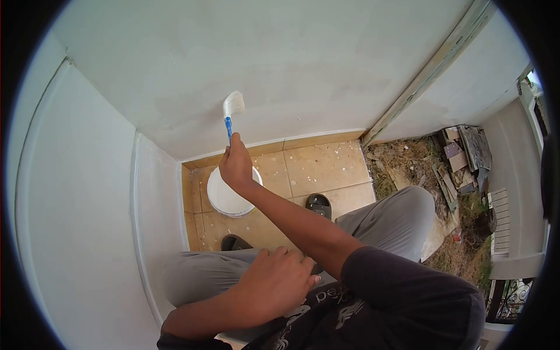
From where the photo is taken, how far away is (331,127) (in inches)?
28.03

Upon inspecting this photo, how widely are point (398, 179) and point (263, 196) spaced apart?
0.942 meters

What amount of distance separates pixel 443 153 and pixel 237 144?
5.118ft

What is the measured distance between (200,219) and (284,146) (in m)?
0.493

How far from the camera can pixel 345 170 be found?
0.803m

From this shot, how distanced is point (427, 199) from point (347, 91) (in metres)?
0.392

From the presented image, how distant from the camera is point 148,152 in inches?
17.79

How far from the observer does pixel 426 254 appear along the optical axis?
2.469ft

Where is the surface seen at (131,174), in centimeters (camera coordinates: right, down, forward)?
(-40.9, -1.1, 36.5)

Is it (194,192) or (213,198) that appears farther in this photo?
(194,192)

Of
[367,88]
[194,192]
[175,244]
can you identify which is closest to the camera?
[367,88]

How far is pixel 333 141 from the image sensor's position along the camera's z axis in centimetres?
81.8

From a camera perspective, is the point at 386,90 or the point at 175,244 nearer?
the point at 386,90

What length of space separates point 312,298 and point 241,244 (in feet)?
1.365

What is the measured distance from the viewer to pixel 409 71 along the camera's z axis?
378mm

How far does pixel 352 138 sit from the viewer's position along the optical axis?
0.826 m

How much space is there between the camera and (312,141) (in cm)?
79.3

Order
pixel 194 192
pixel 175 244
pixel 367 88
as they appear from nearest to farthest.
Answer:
pixel 367 88 → pixel 175 244 → pixel 194 192

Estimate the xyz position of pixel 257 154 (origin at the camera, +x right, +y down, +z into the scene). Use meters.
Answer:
(-0.100, -0.105, 0.775)

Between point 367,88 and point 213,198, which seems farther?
point 213,198

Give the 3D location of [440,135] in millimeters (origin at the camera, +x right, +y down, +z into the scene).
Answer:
(1424, -386, 1085)

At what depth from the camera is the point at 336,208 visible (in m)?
0.755

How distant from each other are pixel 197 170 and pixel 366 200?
79.1 centimetres
